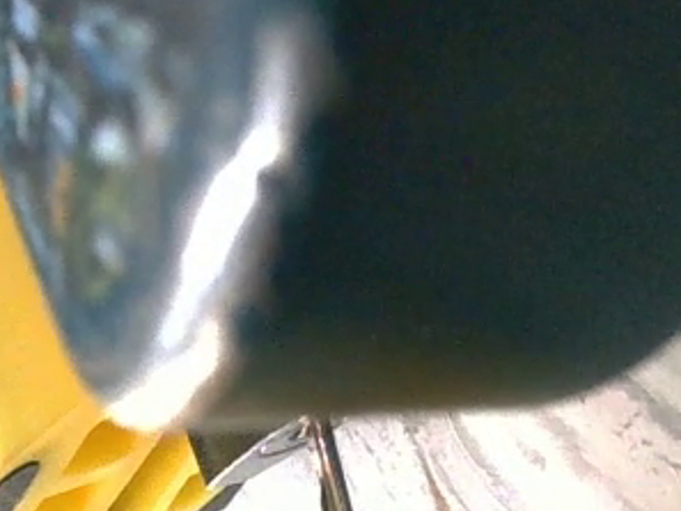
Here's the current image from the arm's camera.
**Question:** How much extra depth does the point at (455,436) have over the point at (97,473)? Answer in a sentence.
**Answer:** Behind the point at (97,473), at a greater camera distance, sits the point at (455,436), by 3.7 centimetres.

**Question:** The point at (49,507) vs the point at (374,502), which is nearer the lens? Answer in a sentence.
**Answer:** Between the point at (49,507) and the point at (374,502), the lens is nearest to the point at (49,507).

**Question:** Which one is farther, camera-wise: the point at (498,420) or the point at (257,493)? Answer in a sentence.
**Answer:** Between the point at (257,493) and the point at (498,420), the one that lies farther from the camera is the point at (257,493).

**Question:** Could you estimate how far the point at (65,402) is from the camera? Answer in a sentence.
**Answer:** The estimated depth of the point at (65,402) from the camera is 8.7 centimetres.

**Question:** how far between the point at (498,420) and the point at (374,502)
Answer in a sentence.
**Answer:** Taking depth into account, the point at (498,420) and the point at (374,502) are 4.1 centimetres apart.

